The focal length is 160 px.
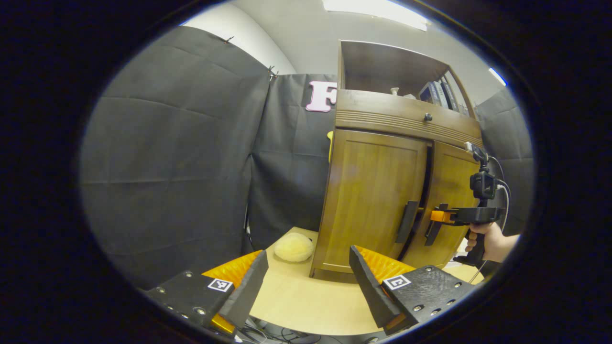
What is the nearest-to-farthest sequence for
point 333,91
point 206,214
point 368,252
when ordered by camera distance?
point 368,252
point 206,214
point 333,91

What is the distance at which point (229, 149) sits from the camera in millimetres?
890

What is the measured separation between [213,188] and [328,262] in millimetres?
770

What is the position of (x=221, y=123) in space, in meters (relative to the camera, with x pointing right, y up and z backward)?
(-0.532, 0.367, -0.815)

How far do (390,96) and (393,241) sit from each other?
571 mm

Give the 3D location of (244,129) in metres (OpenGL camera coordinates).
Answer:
(-0.434, 0.359, -0.976)

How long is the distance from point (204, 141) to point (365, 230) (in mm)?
932

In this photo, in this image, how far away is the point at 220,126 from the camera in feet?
2.665

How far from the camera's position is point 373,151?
1.403 feet

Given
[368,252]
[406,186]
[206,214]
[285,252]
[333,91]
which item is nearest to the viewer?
[368,252]

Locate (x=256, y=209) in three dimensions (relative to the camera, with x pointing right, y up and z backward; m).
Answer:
(-0.379, -0.303, -1.111)

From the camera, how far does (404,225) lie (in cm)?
38.2

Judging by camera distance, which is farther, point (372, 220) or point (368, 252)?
point (372, 220)

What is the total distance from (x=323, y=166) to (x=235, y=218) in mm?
741

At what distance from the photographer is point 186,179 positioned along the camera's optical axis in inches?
25.62

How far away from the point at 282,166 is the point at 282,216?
1.354 feet

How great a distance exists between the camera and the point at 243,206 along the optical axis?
3.298ft

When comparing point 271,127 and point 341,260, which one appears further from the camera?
point 271,127

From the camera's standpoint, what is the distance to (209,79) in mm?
647

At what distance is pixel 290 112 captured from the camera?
1073mm

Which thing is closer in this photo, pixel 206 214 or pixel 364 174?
pixel 364 174

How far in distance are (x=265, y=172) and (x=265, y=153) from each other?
0.163 m

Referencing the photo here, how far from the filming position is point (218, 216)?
83.2 cm
